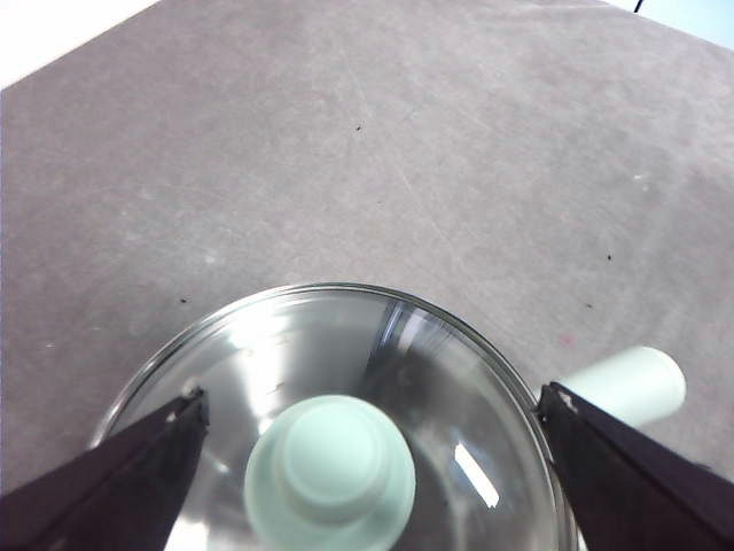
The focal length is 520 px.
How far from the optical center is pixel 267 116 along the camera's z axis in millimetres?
481

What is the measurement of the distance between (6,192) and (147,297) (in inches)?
6.32

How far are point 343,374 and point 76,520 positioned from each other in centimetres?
12.5

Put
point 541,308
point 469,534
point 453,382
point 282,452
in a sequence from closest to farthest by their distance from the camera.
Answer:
point 282,452, point 469,534, point 453,382, point 541,308

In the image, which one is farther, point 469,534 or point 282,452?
point 469,534

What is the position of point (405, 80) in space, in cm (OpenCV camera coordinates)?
(3.0, -19.6, 52.5)

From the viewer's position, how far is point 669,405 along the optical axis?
0.230 meters

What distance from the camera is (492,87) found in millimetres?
528

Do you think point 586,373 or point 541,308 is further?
point 541,308

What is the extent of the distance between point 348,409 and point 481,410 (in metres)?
0.065

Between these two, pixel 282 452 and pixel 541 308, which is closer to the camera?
pixel 282 452

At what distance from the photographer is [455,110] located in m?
0.505

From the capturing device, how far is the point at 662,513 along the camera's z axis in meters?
0.078

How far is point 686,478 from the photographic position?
0.079m

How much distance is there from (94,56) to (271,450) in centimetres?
51.3

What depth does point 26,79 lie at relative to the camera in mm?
486

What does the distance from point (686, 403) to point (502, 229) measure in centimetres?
17.9

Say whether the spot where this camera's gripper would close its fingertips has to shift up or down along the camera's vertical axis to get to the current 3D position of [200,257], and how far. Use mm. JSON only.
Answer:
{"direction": "up", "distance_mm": 43}

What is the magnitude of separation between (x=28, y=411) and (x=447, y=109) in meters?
0.417

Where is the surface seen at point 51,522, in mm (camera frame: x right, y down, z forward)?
(-45, 34, 73)

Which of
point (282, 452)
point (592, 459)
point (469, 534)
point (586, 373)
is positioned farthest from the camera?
point (586, 373)

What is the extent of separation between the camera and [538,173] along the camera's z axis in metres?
0.464

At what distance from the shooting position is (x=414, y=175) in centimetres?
45.4

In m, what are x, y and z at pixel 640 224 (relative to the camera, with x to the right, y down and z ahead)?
(0.222, -0.043, 0.439)

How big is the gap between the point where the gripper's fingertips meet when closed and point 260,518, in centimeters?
5.4

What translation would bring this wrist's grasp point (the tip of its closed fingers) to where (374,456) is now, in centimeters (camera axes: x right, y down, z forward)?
(-0.1, 1.8, 1.6)

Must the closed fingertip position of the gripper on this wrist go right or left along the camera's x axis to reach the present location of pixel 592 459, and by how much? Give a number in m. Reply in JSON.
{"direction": "right", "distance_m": 0.039}
